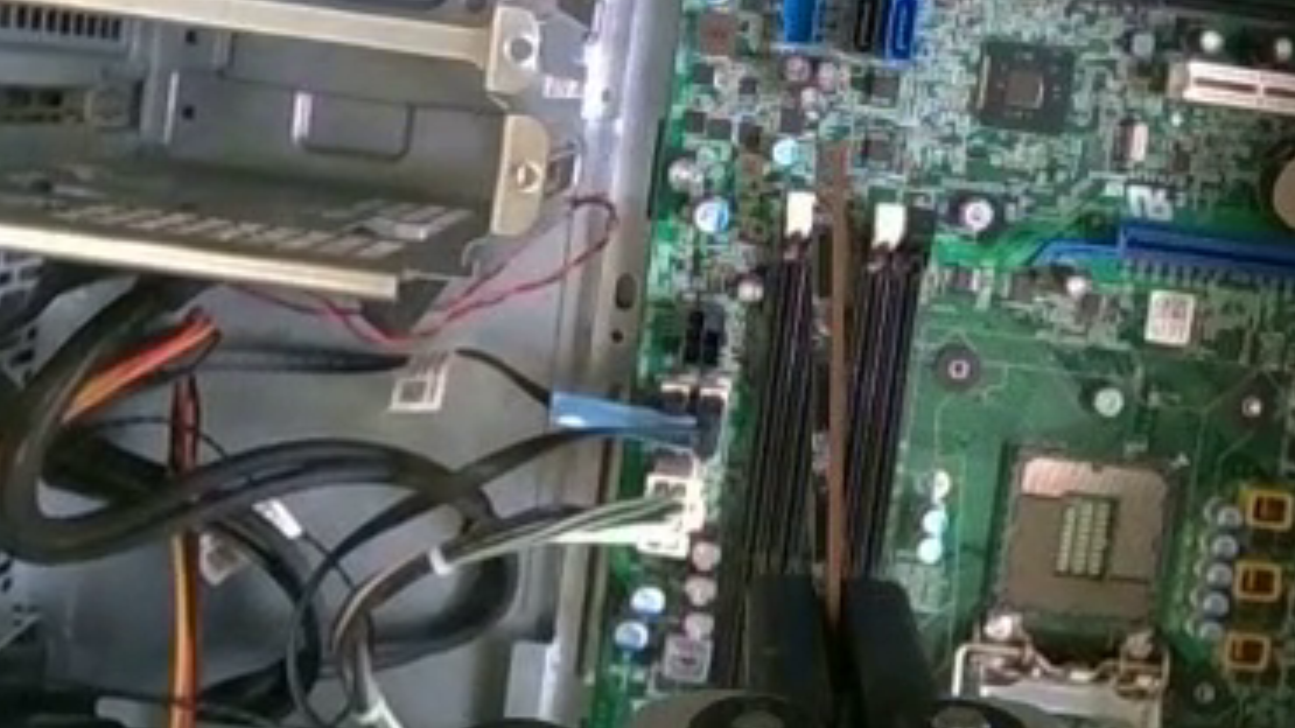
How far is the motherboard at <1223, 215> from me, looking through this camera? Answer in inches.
13.6 inches

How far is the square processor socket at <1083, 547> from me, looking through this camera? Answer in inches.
13.7 inches

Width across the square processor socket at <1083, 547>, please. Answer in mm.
40 millimeters

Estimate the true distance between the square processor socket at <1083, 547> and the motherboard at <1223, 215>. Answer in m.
0.091 meters

